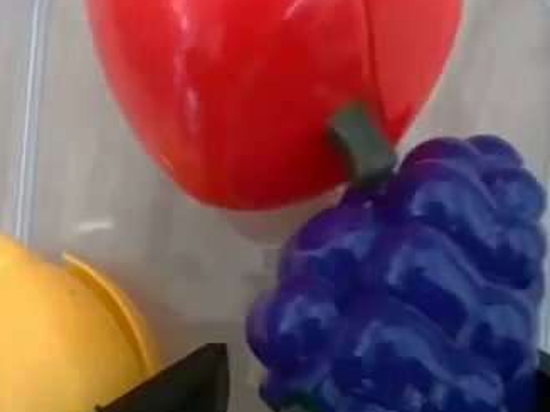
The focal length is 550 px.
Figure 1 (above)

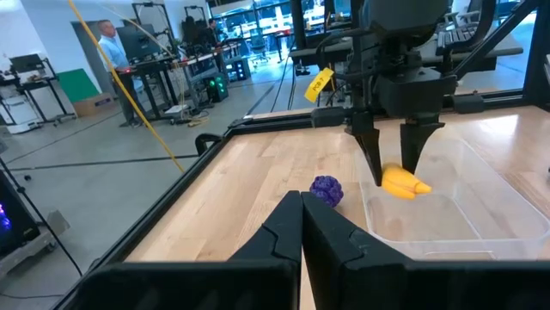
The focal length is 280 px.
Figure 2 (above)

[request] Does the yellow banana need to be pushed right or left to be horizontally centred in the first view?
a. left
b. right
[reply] b
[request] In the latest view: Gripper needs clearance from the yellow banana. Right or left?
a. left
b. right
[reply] a
